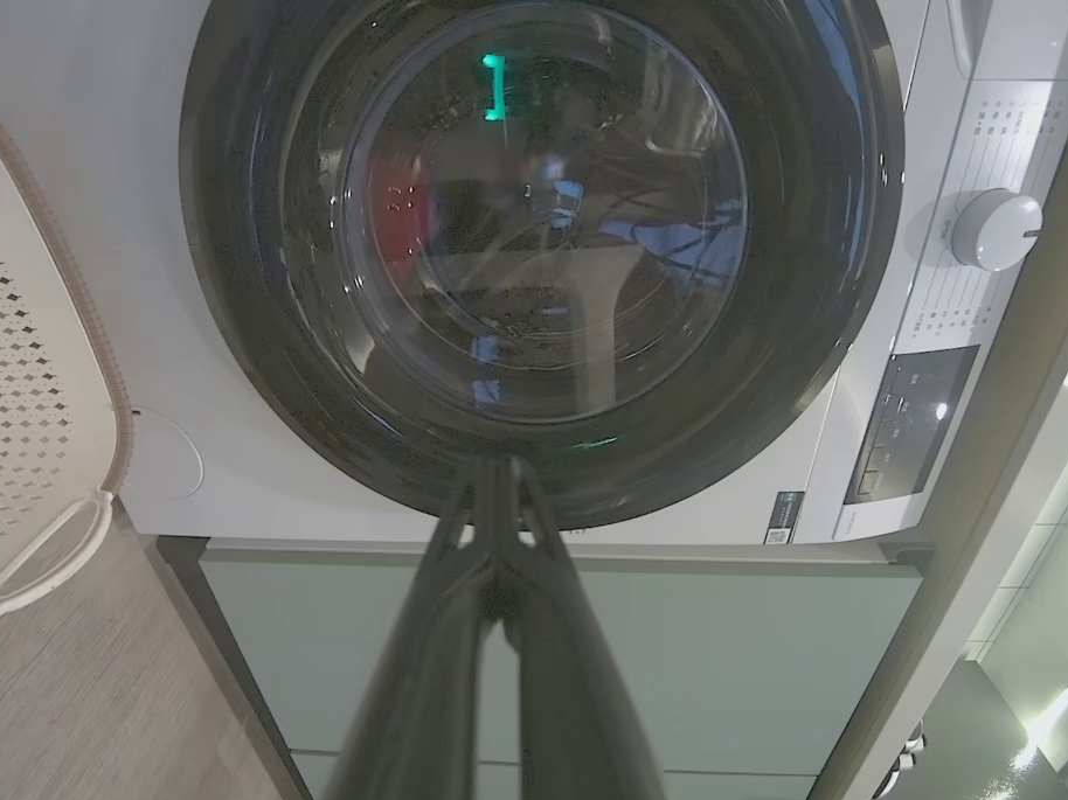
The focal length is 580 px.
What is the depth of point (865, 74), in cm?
33.1
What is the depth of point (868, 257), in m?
0.38
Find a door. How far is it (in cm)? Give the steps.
Position in the image: (817, 235)
Endpoints: (195, 265), (885, 265)
Size in the image = 885 - 195 = 690 px
True size ≈ 48.5 cm
Distance from the camera = focal length · true size / size in the image = 580 · 48.5 / 690 = 40.8 cm
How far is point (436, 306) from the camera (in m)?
0.48
